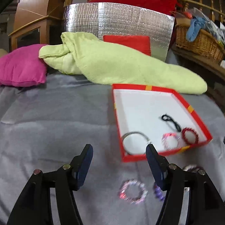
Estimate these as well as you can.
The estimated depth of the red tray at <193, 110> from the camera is eleven inches.
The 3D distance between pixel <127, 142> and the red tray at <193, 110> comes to ten inches.
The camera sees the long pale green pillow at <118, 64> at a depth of fifteen inches.
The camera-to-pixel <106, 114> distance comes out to twelve inches.
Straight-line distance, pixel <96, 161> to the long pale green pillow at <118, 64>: fourteen inches.
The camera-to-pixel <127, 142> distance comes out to nine inches.
